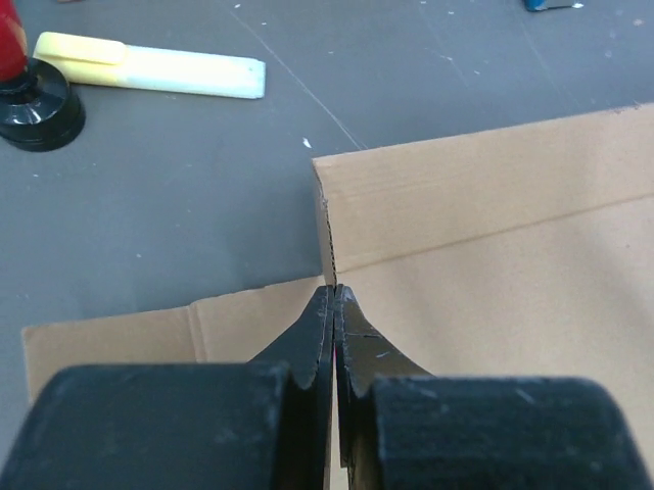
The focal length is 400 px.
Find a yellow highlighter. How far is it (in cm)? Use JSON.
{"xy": [87, 60], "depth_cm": 20.2}
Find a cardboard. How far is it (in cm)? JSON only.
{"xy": [494, 250], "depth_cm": 22.0}
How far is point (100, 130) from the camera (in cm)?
20.8
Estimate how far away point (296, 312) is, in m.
0.19
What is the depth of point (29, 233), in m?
0.19
